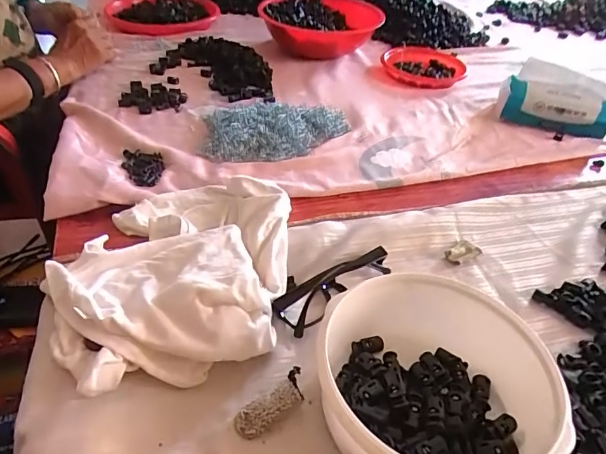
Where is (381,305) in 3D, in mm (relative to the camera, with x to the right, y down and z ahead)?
(66, 67, 386)

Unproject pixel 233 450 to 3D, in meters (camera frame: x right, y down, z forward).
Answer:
(-0.052, 0.166, 0.325)

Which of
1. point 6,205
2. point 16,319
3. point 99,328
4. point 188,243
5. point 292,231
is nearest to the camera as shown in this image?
point 99,328

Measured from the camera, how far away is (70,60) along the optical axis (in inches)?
36.04

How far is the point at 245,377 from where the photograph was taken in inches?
14.55

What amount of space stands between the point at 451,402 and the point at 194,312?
211 millimetres

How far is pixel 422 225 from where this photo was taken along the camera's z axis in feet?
1.68

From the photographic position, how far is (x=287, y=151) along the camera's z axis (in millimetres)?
645

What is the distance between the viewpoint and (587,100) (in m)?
0.70

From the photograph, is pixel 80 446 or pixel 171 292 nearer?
pixel 80 446

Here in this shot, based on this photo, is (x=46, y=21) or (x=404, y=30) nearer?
(x=46, y=21)

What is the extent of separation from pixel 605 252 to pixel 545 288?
0.350ft

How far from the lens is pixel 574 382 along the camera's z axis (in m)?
0.39

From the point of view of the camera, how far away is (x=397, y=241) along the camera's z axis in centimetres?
49.4

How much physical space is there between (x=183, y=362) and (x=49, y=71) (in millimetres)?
564

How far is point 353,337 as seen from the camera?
1.283 ft

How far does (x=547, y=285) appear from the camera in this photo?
47.1 centimetres

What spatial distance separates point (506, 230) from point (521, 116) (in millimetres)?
293

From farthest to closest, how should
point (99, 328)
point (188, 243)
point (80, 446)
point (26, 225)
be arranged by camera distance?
point (26, 225) → point (188, 243) → point (99, 328) → point (80, 446)

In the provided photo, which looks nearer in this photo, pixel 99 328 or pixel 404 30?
pixel 99 328

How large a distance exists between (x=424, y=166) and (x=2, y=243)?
993 mm

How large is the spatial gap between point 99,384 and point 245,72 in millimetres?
716

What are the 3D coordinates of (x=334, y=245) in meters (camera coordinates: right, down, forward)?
(0.033, 0.019, 0.478)
